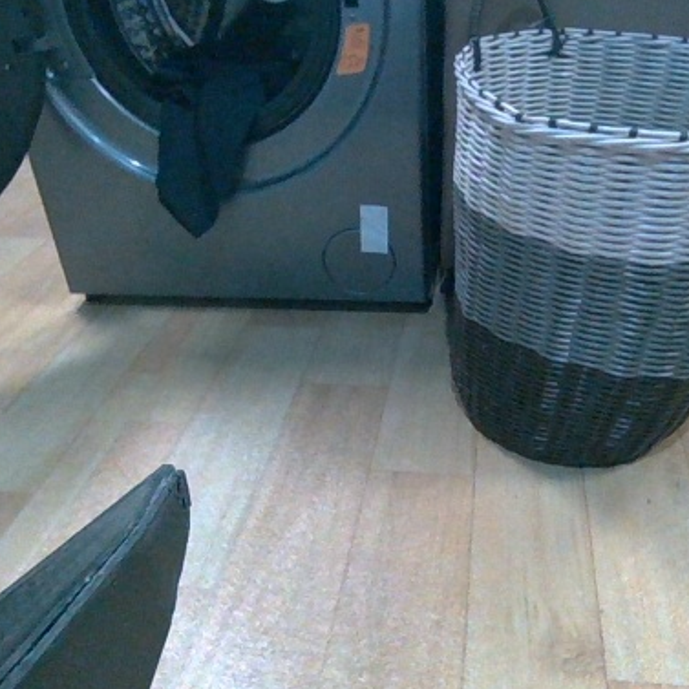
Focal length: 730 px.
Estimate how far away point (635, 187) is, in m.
0.664
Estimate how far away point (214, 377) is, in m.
1.048
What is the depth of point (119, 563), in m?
0.082
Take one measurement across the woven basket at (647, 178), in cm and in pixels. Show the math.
Physical size ≈ 54.0 cm
Opposite edges: (592, 465), (684, 38)
Size in pixels = √((684 - 592)² + (465 - 38)²) = 437 px
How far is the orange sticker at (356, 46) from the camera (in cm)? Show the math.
Physical size ≈ 6.4 cm
Opposite edges: (351, 74), (361, 24)
Size in pixels = √((361 - 351)² + (74 - 24)²) = 51 px
Depth = focal length × physical size / size in pixels = 730 × 6.4 / 51 = 91.6 cm
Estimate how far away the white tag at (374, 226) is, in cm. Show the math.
Physical size ≈ 7.3 cm
Opposite edges: (374, 205), (374, 253)
Size in pixels = 253 - 205 = 48 px
Depth = focal length × physical size / size in pixels = 730 × 7.3 / 48 = 111.0 cm
